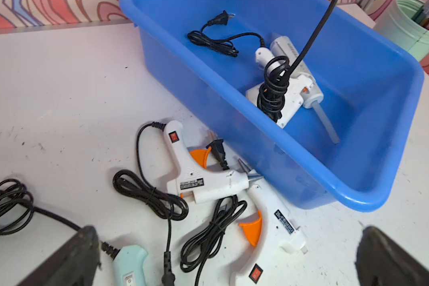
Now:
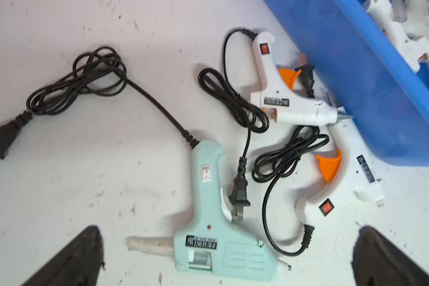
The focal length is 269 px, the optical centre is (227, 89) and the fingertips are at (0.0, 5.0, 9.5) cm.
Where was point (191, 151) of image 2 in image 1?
[112, 264]
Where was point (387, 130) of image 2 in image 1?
[294, 179]
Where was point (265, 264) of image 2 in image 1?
out of view
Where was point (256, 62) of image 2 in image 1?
[169, 150]
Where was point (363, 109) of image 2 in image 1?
[270, 166]
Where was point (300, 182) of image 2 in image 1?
[230, 255]
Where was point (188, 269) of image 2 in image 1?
out of view
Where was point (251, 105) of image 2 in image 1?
[168, 195]
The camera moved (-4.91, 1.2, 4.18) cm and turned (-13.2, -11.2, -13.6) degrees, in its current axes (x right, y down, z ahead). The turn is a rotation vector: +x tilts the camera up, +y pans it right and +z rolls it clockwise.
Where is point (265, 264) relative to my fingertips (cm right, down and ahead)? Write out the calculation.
In image 1: out of view, so can't triangulate
Depth by eye: about 24.6 cm
Right of the camera: about 3.5 cm
Down from the camera: about 15.0 cm
From the fingertips = (right, down, depth) - fingertips = (3.5, 15.0, 24.6) - (0.0, 5.0, 9.5) = (3.5, 10.0, 15.1) cm
Is that point where the fingertips would close? no
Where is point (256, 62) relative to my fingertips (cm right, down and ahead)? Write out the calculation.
In image 1: (169, 150)
Lens distortion: small
With the camera's turn undone = (169, 150) rotated by (13.2, 11.2, 13.6) degrees = (218, 78)
Shift in x = 218 - 256 = -38 px
Pixels from centre = 218 - 227 = -9 px
Depth = (focal length * move right - pixels from centre * move ahead) / shift = (269 * (-4.91) - (-9) * 4.18) / (-38) = (-1320.79 - (-37.62)) / (-38) = -1283.17 / (-38) = 33.8 cm
Right of the camera: about 3.7 cm
Down from the camera: about -3.2 cm
From the fingertips = (right, down, depth) - fingertips = (3.7, -3.2, 33.8) - (0.0, 5.0, 9.5) = (3.7, -8.2, 24.3) cm
Is that point where the fingertips would close? no
